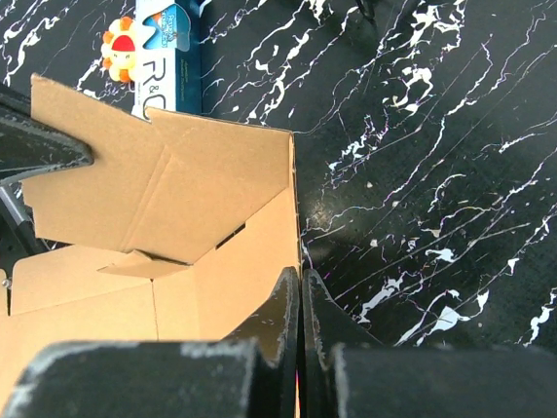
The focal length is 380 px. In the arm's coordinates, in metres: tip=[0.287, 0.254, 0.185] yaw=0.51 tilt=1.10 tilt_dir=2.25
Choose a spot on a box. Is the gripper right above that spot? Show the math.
Box: at (167, 83)
Spot straight below the gripper: (368, 289)
Offset right in the image ≈ -0.171 m
Offset up in the image ≈ 0.191 m
Image right, in the arm's axes = (cos(yaw), sin(yaw)) = (cos(0.51), sin(0.51)) = (0.873, 0.488)
Image up, in the arm's axes = (-sin(yaw), cos(yaw)) = (-0.488, 0.873)
Move = offset right × image right + offset up × image up = -0.171 × (0.873, 0.488) + 0.191 × (-0.488, 0.873) = (-0.242, 0.083) m
New position = tip + move = (0.287, 0.254) + (-0.242, 0.083) = (0.045, 0.337) m
Distance to move = √((-0.242)² + 0.083²) = 0.256 m
Lined up (within 0.02 m)? 0.256 ≥ 0.02, so no
